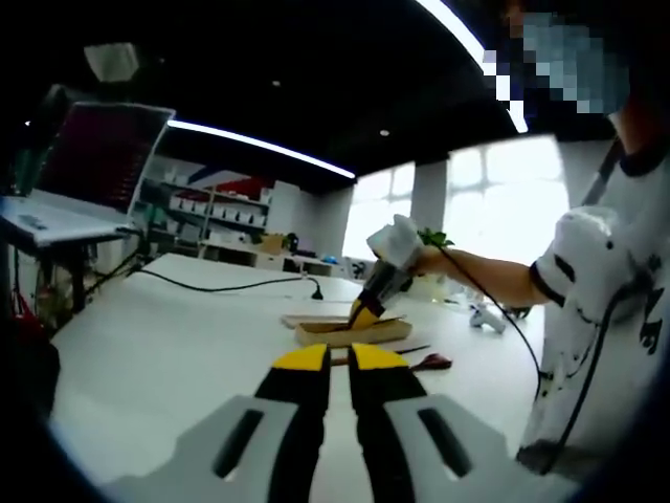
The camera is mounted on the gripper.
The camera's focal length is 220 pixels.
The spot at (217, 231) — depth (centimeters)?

The depth is 429.8 cm.

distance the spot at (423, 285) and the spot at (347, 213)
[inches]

My estimate is 152.1 in.

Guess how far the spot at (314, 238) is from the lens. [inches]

It's roughly 222.0 in from the lens.

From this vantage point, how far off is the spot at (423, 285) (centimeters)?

I'd estimate 99.6 cm.

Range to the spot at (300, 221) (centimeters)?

It's 542.8 cm away.

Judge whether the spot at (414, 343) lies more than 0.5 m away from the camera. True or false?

false

